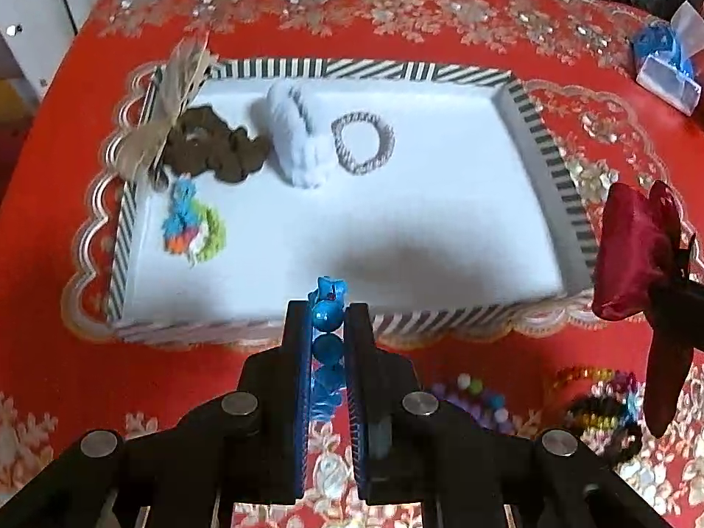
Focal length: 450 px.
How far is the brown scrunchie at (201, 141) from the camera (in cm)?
33.3
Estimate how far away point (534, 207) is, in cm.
34.8
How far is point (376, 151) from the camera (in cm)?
36.4
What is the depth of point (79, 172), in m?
0.331
